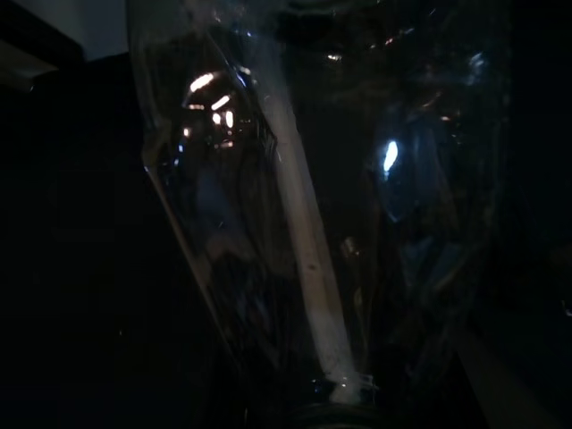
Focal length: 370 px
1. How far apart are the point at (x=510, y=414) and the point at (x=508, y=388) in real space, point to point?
0.7cm
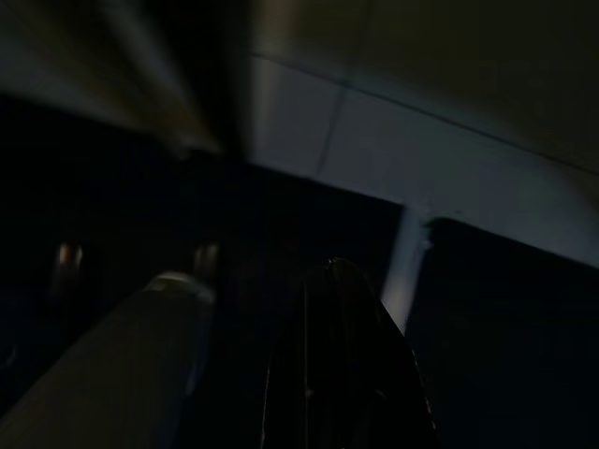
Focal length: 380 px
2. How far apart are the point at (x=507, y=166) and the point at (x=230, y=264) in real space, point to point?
65.5cm
